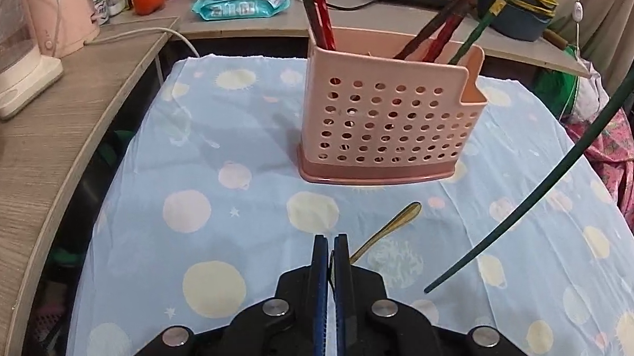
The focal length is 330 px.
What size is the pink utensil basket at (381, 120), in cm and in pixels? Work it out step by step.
Actual size ≈ 15.6 cm
Edge pixels: (386, 183), (402, 34)
Size in the image = √((402 − 386)² + (183 − 34)²) = 150 px
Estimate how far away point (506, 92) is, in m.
0.547
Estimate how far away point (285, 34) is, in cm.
57.8
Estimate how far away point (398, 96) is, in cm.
27.2
